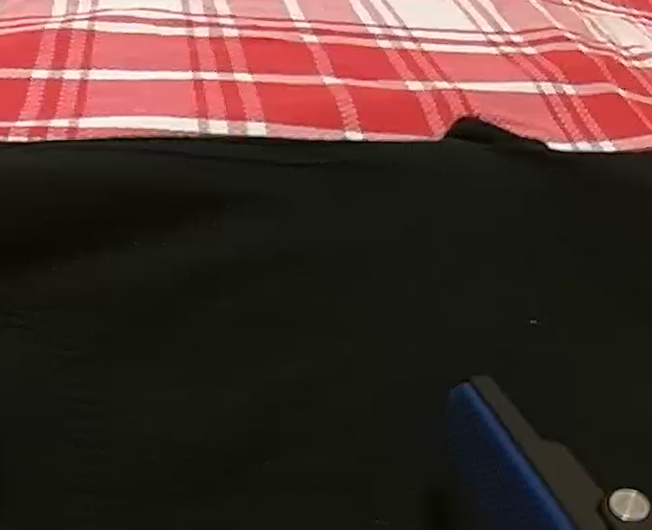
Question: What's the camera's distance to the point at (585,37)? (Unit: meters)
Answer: Roughly 0.326 m

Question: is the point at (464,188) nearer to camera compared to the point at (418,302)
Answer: No

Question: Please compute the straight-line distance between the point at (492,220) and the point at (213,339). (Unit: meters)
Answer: Roughly 0.101 m

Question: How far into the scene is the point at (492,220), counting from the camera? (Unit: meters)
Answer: Roughly 0.191 m

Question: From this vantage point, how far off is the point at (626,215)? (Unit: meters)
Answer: Roughly 0.205 m

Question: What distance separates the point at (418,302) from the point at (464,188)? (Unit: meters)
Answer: Roughly 0.053 m

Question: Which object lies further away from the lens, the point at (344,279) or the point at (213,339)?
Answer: The point at (344,279)

